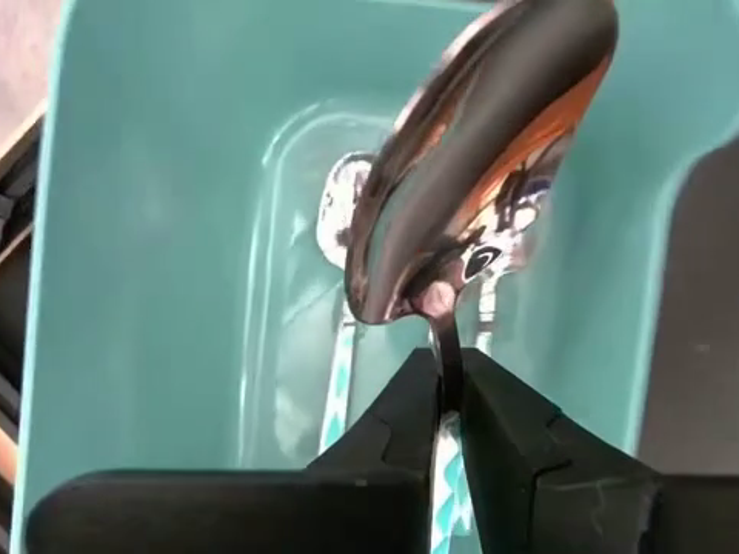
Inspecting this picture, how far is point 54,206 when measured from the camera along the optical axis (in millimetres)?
142

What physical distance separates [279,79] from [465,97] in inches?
6.02

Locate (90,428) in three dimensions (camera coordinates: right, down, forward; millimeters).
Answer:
(-89, 48, 162)

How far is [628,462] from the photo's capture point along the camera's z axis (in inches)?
2.29

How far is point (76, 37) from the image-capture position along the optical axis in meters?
0.135

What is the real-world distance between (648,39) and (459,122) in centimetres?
10.7

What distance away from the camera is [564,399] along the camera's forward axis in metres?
0.223

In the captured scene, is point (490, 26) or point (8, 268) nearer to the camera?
point (490, 26)

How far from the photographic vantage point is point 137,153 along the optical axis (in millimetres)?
171

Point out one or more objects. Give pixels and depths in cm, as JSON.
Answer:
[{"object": "all-silver spoon", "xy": [478, 154], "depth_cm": 8.2}]

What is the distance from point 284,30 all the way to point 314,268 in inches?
4.22

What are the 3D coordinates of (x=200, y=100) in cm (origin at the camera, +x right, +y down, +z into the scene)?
(-6.3, -6.6, 19.2)

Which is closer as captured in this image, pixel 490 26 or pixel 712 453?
pixel 490 26

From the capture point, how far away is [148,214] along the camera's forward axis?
18.1cm

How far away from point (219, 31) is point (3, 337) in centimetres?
20.8

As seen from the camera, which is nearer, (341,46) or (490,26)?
(490,26)

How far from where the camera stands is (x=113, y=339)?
170 millimetres

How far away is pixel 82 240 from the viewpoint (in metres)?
0.153
